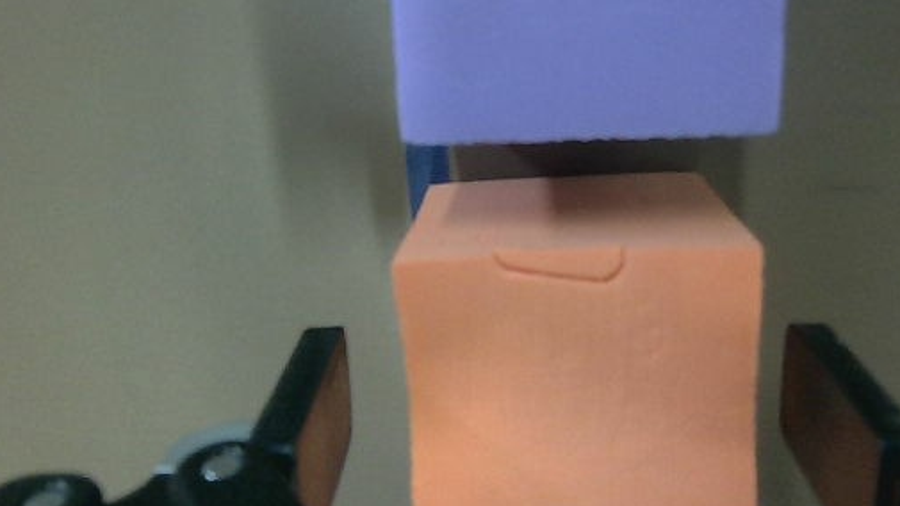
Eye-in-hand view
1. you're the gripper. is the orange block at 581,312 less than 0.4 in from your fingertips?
No.
